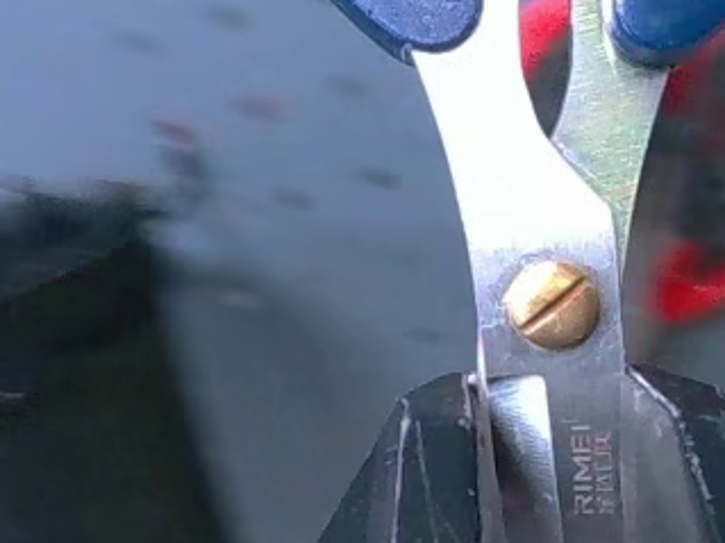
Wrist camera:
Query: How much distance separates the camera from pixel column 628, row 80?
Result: Around 9.6cm.
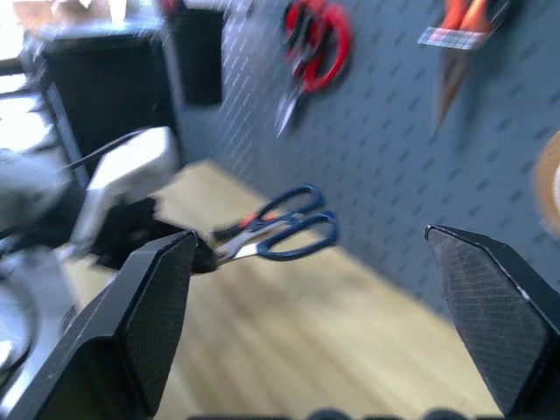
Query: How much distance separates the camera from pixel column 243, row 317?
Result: Around 35.8cm.
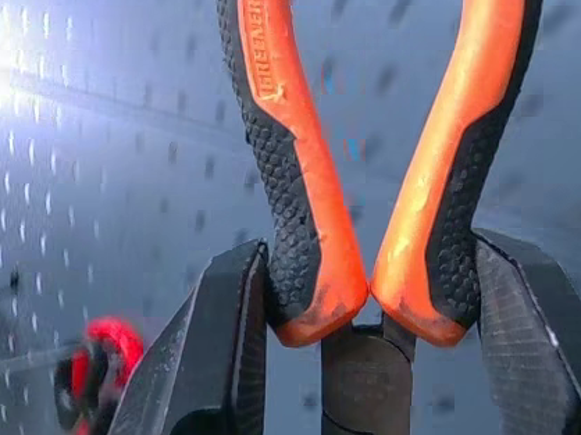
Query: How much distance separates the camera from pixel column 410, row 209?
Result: Around 8.2cm.
